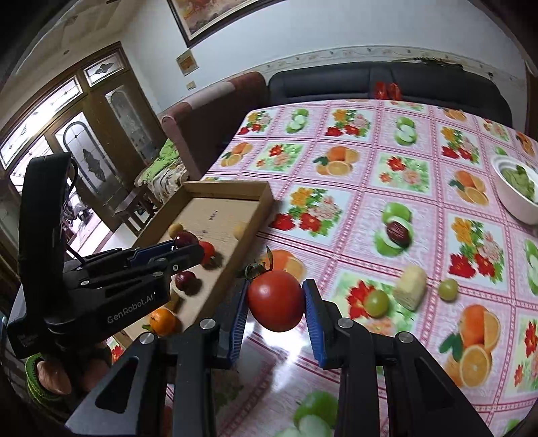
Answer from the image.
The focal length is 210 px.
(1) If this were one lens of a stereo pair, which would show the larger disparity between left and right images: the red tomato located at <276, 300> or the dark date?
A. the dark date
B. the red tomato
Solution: B. the red tomato
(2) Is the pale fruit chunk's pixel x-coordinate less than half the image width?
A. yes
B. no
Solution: B. no
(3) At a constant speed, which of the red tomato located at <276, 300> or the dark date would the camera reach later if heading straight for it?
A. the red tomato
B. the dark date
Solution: B. the dark date
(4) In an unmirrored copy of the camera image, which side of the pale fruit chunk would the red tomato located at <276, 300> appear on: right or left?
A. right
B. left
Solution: B. left
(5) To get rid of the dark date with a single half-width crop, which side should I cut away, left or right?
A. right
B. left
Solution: A. right
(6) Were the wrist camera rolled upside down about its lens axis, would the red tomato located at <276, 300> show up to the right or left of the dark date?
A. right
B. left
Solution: A. right
